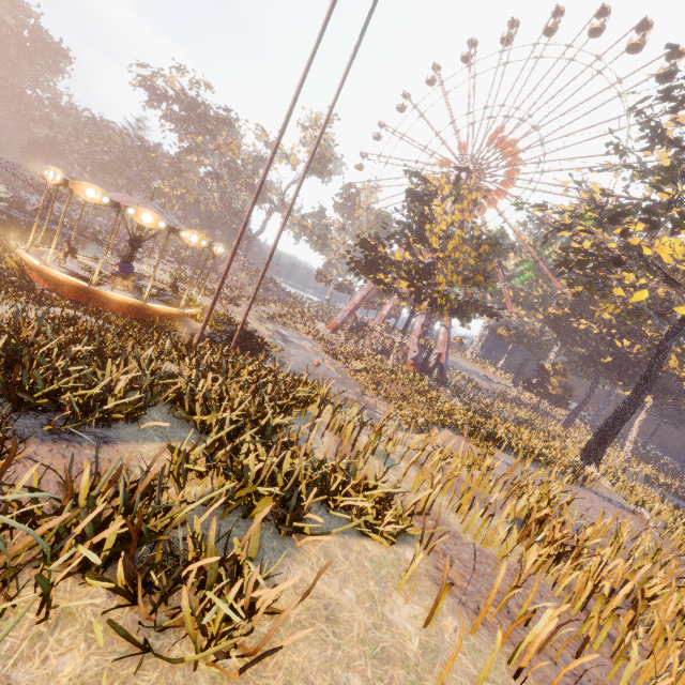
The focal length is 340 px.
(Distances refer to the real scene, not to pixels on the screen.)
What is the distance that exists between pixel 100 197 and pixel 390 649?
54.6ft

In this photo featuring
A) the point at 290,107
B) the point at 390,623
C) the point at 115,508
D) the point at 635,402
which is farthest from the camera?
the point at 635,402

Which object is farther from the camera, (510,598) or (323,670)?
(510,598)

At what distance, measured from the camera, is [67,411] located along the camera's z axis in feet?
19.6

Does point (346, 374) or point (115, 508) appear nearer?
point (115, 508)

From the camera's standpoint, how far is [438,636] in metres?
5.00

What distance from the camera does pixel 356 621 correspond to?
4.63 metres

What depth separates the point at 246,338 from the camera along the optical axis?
2153 centimetres

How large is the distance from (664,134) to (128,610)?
35673 millimetres

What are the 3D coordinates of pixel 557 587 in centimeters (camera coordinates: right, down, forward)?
(499, 569, 796)

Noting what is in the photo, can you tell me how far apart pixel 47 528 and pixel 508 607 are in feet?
24.4

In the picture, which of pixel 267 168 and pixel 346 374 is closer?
pixel 267 168

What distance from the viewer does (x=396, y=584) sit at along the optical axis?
561 centimetres

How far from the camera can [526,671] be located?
512 centimetres

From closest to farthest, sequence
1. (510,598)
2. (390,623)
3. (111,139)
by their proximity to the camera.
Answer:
(390,623), (510,598), (111,139)

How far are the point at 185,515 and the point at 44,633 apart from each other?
165 cm

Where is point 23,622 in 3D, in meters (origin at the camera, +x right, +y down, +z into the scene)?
(-2.91, 2.55, 3.12)

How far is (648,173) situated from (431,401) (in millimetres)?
21985

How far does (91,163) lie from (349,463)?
322ft

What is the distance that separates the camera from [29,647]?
9.79 ft

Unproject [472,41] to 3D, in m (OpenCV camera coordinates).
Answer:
(18.90, -43.79, 49.78)

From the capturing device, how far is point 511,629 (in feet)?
16.2

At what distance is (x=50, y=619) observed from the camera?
3.01 meters
